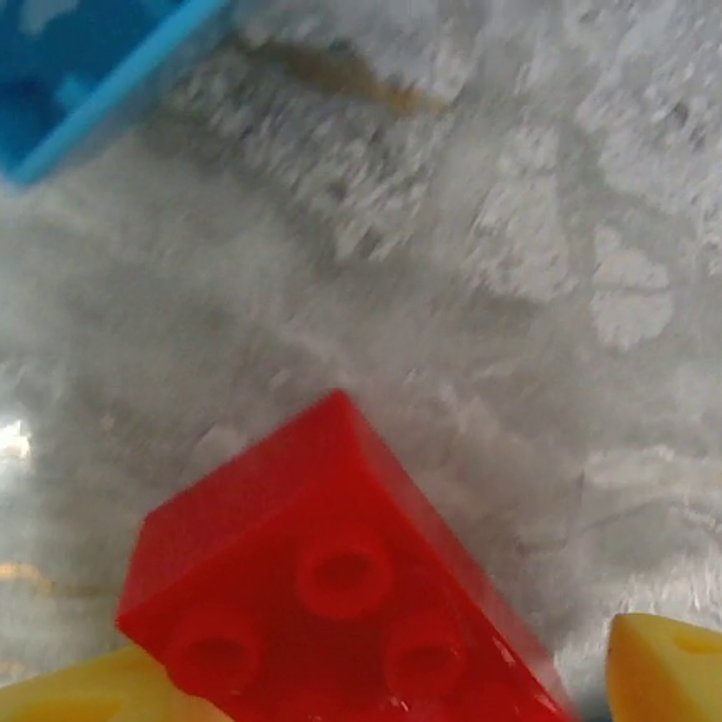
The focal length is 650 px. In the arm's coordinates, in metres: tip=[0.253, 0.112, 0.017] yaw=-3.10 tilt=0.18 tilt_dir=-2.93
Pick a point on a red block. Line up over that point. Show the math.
Red block: at (301, 592)
Spot straight below the gripper: (424, 648)
Error right in the picture ≈ -0.015 m
Error up in the picture ≈ 0.028 m
Picture right, in the arm's axes = (cos(yaw), sin(yaw)) = (cos(-3.10), sin(-3.10)) = (-0.999, -0.042)
Picture up, in the arm's axes = (-sin(yaw), cos(yaw)) = (0.042, -0.999)
Move = error right * picture right + error up * picture up = -0.015 * (-0.999, -0.042) + 0.028 * (0.042, -0.999) = (0.016, -0.027) m
Target = tip + move = (0.253, 0.112) + (0.016, -0.027) = (0.269, 0.085) m
Distance to move = sqrt(0.016^2 + (-0.027)^2) = 0.031 m
Lined up already (within 0.02 m)? 0.031 >= 0.02, so no
